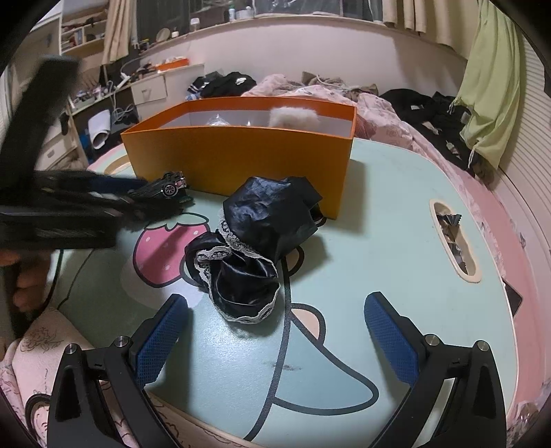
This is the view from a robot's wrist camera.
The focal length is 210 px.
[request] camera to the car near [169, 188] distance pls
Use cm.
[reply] About 15.7cm.
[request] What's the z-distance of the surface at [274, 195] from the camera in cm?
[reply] About 11.1cm.
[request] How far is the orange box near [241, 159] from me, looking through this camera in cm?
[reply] About 14.7cm.
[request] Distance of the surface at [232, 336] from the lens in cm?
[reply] About 10.0cm.
